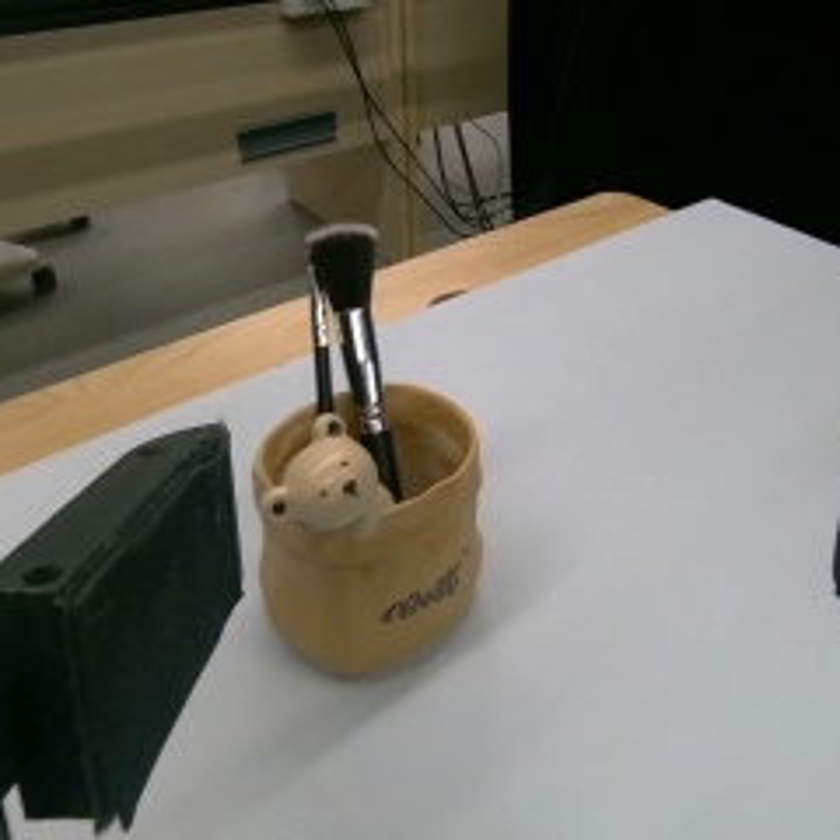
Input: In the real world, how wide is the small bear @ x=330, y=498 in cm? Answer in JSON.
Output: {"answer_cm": 3.1}
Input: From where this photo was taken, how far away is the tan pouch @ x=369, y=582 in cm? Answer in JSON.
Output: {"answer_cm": 24.6}
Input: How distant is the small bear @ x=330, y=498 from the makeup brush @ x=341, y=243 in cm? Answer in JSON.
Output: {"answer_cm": 10.0}
